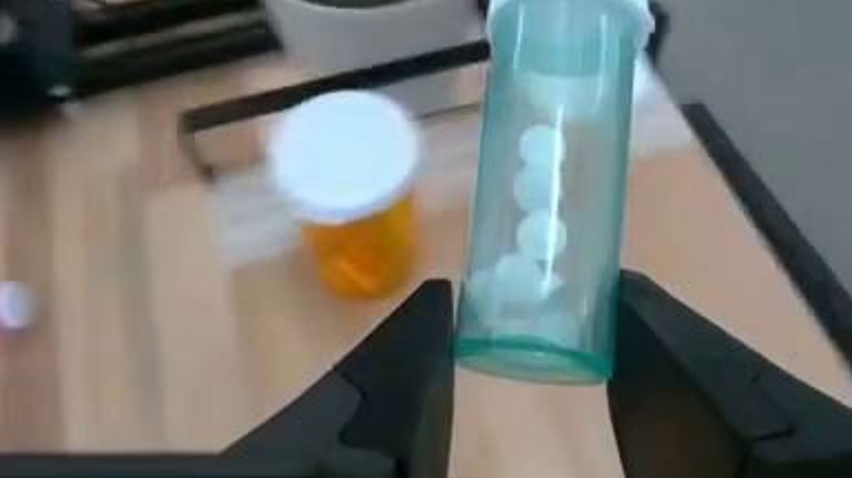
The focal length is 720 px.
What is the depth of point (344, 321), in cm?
25.3
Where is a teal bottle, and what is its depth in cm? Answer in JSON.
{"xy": [552, 164], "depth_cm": 10.7}
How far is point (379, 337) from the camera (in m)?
0.083
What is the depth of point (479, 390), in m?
0.239
